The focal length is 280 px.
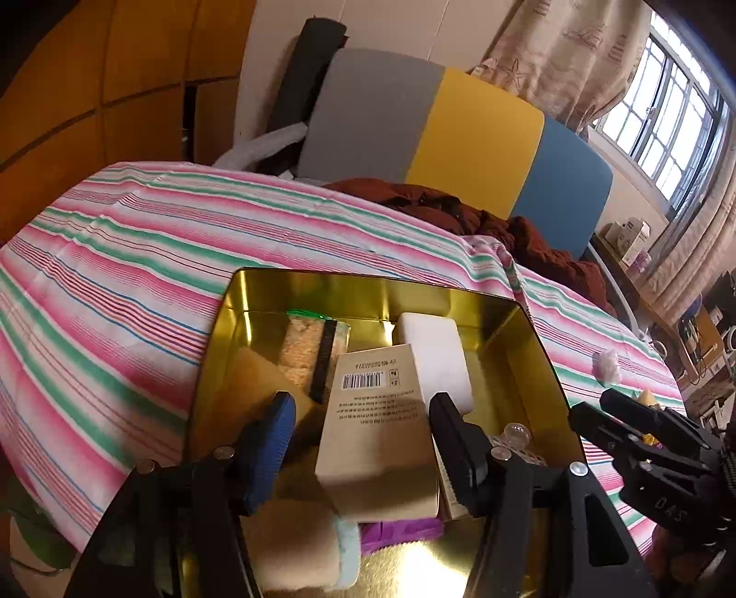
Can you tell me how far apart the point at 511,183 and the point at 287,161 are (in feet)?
2.622

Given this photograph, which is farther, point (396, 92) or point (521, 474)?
point (396, 92)

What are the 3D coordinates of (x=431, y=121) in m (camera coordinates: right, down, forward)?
(0.219, -0.630, 0.713)

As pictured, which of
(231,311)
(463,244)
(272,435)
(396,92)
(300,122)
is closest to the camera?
(272,435)

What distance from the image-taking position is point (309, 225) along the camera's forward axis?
352 mm

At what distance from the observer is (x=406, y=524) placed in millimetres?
128

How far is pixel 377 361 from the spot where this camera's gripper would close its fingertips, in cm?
4.1

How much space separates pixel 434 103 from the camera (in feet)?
2.224

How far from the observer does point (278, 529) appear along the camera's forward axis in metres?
0.106

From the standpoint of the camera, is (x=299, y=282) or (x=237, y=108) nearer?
(x=299, y=282)

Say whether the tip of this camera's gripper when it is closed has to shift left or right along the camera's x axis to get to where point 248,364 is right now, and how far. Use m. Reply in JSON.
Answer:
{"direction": "left", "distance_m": 0.056}

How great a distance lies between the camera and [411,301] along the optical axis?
0.843 ft

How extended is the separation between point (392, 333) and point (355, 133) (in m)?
0.813

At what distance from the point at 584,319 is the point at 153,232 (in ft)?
2.306

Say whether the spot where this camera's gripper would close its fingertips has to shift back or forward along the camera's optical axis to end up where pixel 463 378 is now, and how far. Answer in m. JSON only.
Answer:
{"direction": "forward", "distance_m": 0.094}

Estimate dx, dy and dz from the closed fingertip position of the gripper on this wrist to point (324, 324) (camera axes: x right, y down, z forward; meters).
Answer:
(-0.029, -0.032, 0.096)

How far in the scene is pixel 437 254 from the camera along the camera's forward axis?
37.6cm

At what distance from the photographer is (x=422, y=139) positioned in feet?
2.464

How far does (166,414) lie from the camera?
16.6cm

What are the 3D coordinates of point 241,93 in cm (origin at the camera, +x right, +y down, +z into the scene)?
(-56.8, -107.6, 92.4)

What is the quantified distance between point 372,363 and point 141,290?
247mm

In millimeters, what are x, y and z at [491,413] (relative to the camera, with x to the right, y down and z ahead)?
(119, 85, 231)

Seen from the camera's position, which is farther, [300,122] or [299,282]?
[300,122]

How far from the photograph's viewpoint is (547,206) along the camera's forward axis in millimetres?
775

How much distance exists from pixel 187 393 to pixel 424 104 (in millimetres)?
954

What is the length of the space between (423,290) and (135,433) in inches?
10.58

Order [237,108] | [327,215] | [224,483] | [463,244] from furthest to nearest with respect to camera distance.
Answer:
[237,108]
[463,244]
[327,215]
[224,483]
